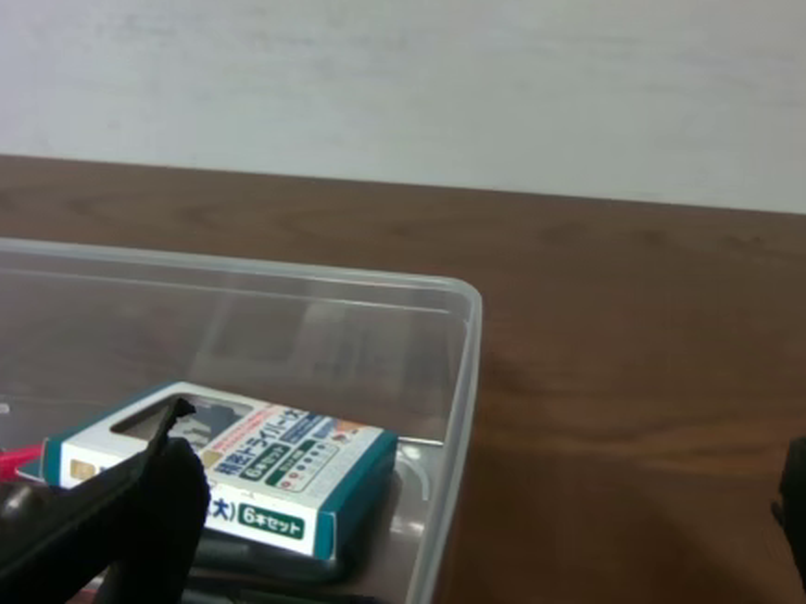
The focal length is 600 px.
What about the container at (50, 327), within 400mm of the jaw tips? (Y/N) Y
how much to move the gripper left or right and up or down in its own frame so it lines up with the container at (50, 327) left by 220mm, down by 80mm
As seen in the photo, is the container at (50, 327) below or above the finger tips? above
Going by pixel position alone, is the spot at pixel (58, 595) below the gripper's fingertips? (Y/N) Y
